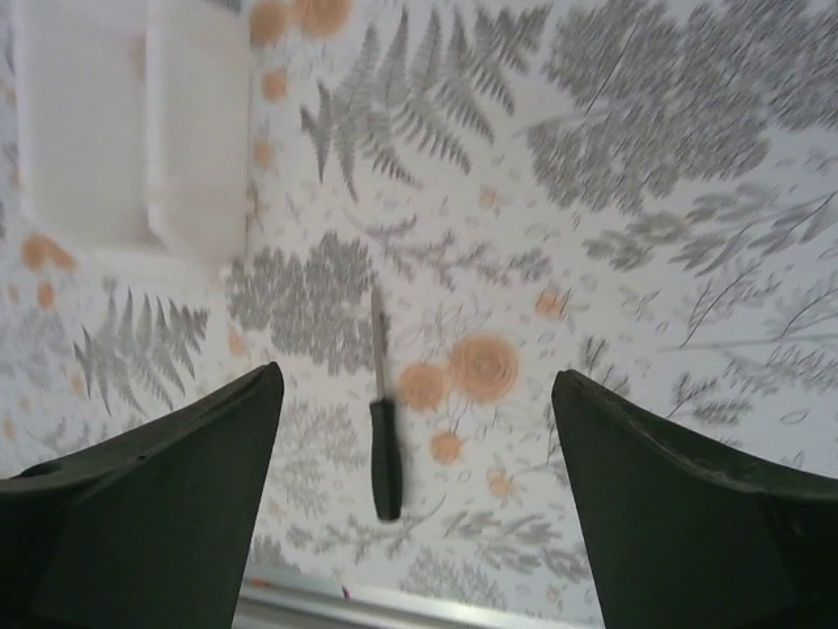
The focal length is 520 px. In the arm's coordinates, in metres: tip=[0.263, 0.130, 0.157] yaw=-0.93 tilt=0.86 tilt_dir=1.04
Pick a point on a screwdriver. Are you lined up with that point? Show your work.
Screwdriver: at (382, 439)
Going straight down, the gripper lands at: (529, 324)
Error right in the image: about -0.083 m
Error up in the image: about -0.073 m
Image right, in the arm's axes = (cos(yaw), sin(yaw)) = (cos(-0.93), sin(-0.93)) = (0.598, -0.802)
Image up, in the arm's axes = (-sin(yaw), cos(yaw)) = (0.802, 0.598)
Move = error right * image right + error up * image up = -0.083 * (0.598, -0.802) + (-0.073) * (0.802, 0.598) = (-0.108, 0.023) m
Target = tip + move = (0.263, 0.130) + (-0.108, 0.023) = (0.155, 0.153) m
Length of the move = sqrt((-0.108)^2 + 0.023^2) = 0.110 m
Lined up (within 0.02 m)? 0.110 >= 0.02, so no
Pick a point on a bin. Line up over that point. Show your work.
Bin: at (198, 197)
Going straight down, the gripper lands at: (529, 324)
Error right in the image: about -0.180 m
Error up in the image: about 0.070 m
Image right, in the arm's axes = (cos(yaw), sin(yaw)) = (cos(-0.93), sin(-0.93)) = (0.598, -0.802)
Image up, in the arm's axes = (-sin(yaw), cos(yaw)) = (0.802, 0.598)
Move = error right * image right + error up * image up = -0.180 * (0.598, -0.802) + 0.070 * (0.802, 0.598) = (-0.051, 0.186) m
Target = tip + move = (0.263, 0.130) + (-0.051, 0.186) = (0.212, 0.316) m
Length of the move = sqrt((-0.051)^2 + 0.186^2) = 0.193 m
Lined up to begin with (within 0.02 m)? 0.193 >= 0.02, so no
